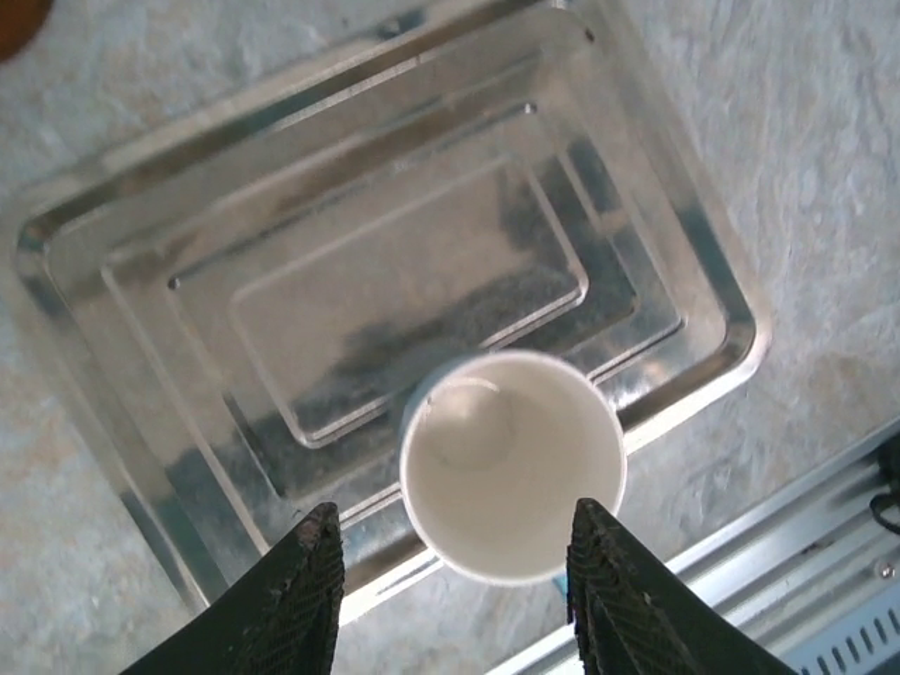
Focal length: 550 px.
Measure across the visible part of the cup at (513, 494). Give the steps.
True span: about 8.3 cm
Opposite edges: (513, 350), (513, 587)
Apparent span = 587 - 350 = 237 px
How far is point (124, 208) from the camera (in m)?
0.273
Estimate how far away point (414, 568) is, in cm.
29.4
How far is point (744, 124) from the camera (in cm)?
32.0
